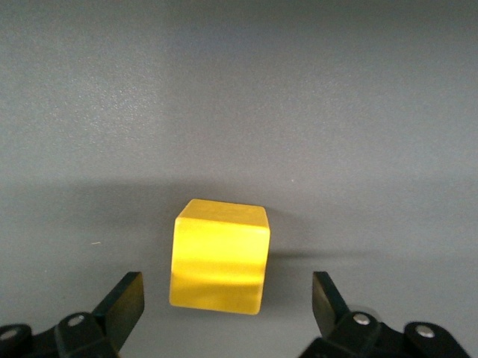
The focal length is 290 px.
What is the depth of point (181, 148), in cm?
19.3
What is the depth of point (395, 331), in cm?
10.6
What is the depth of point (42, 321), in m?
0.21
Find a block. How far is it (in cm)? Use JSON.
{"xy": [221, 238], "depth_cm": 14.4}
